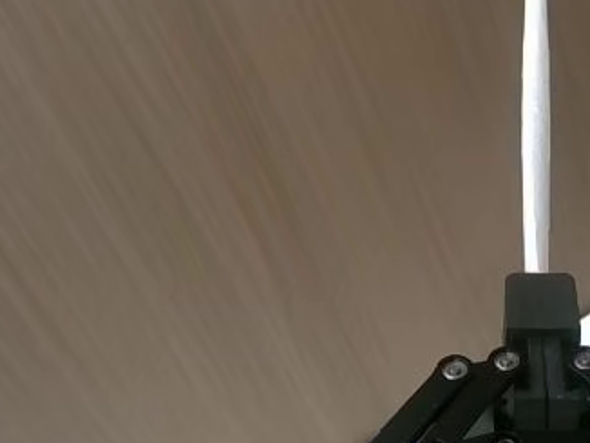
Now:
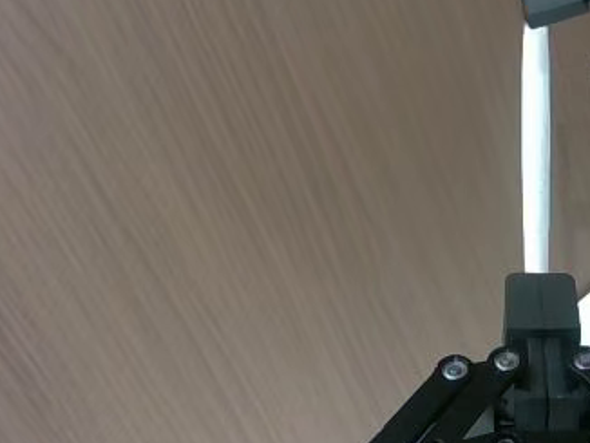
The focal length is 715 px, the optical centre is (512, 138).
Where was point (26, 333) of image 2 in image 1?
[288, 157]
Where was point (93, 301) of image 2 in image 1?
[340, 137]
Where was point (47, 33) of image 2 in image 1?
out of view
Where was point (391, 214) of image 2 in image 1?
out of view
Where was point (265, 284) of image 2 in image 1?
[480, 143]
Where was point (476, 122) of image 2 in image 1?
out of view
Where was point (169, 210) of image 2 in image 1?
[404, 64]
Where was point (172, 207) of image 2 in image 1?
[407, 61]
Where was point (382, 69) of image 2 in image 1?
out of view
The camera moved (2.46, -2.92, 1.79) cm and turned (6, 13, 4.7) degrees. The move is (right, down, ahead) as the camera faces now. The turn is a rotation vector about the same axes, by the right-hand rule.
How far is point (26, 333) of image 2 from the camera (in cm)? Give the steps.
Same point in image 1: (288, 157)
Lens distortion: too large to triangulate
Depth by eye ≈ 33.3 cm
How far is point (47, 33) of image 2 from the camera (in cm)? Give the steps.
Same point in image 1: out of view, so can't triangulate
Depth by eye ≈ 33.2 cm
